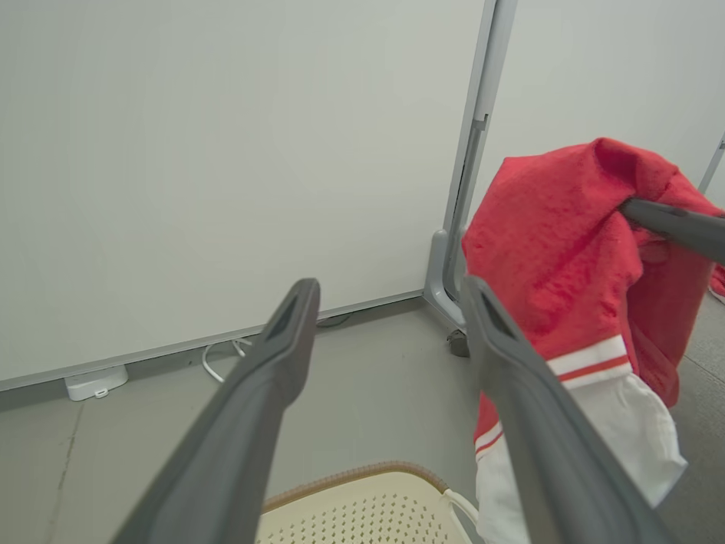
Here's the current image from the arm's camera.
From the lens, the spot at <356, 430> is about 67.1 centimetres away.
The camera sees the spot at <180, 371> at a depth of 77.5 centimetres.
The scene depth at the spot at <212, 348> is 83.8 centimetres.
From where the picture was taken, the spot at <136, 458> is about 61.4 centimetres away.
The photo places the spot at <415, 436> at a depth of 66.2 centimetres.
